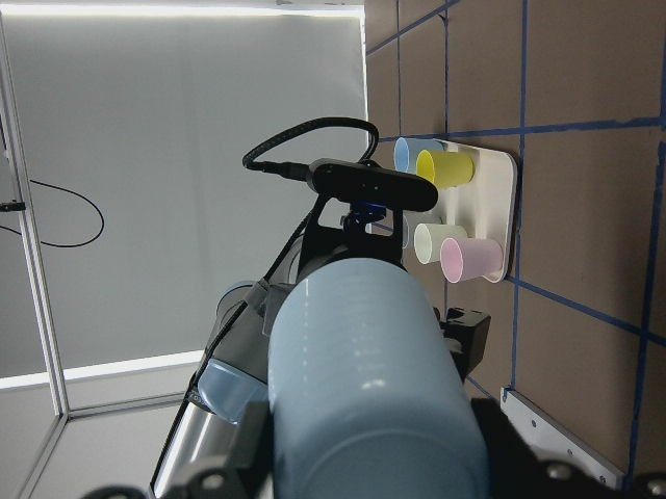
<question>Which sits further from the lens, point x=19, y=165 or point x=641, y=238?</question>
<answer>Point x=19, y=165</answer>
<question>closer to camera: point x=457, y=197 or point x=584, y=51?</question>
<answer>Point x=584, y=51</answer>
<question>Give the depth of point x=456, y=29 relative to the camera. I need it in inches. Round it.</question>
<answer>35 in</answer>
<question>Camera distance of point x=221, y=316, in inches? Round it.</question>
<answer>21 in</answer>
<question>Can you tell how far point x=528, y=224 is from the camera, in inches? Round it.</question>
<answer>29 in</answer>
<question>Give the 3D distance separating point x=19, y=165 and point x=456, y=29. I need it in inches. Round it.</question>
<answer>41 in</answer>
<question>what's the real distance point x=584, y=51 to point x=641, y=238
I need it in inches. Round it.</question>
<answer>10 in</answer>
